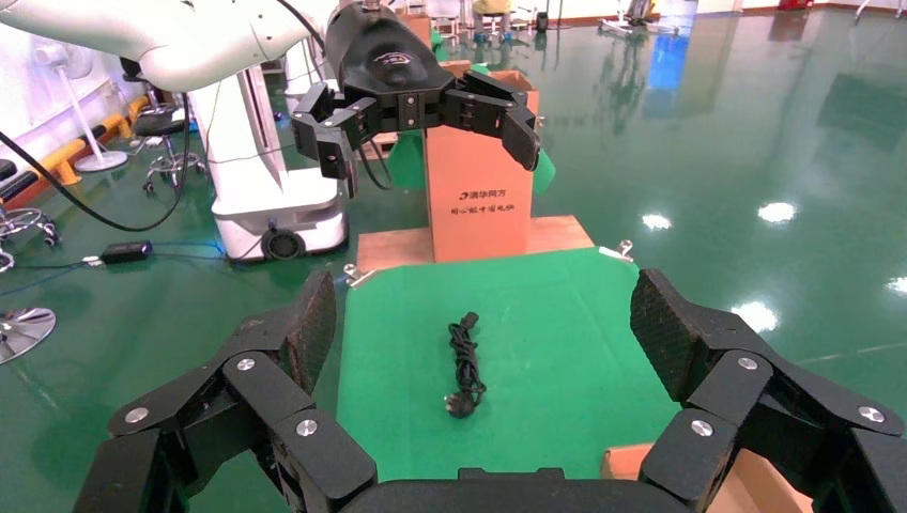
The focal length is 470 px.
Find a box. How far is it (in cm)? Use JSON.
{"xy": [480, 184], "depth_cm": 177.3}
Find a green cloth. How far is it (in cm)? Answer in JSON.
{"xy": [574, 401], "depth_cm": 69.7}
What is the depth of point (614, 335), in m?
0.812
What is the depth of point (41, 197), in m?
2.977
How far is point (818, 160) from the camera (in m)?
2.635
